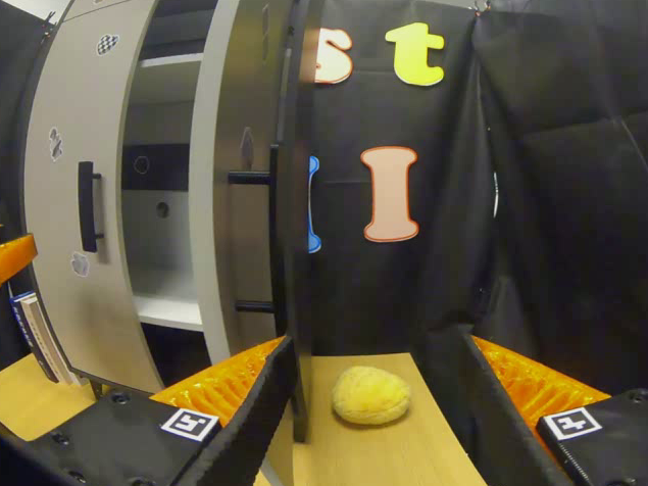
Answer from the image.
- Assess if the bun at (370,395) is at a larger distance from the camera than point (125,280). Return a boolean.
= true
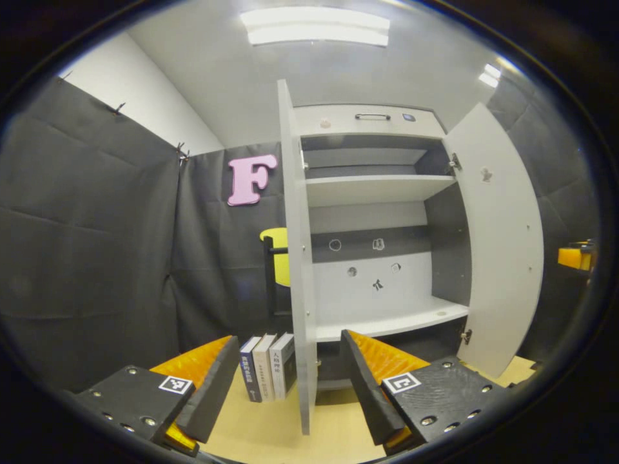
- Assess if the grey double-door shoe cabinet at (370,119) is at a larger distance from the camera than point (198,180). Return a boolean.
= false
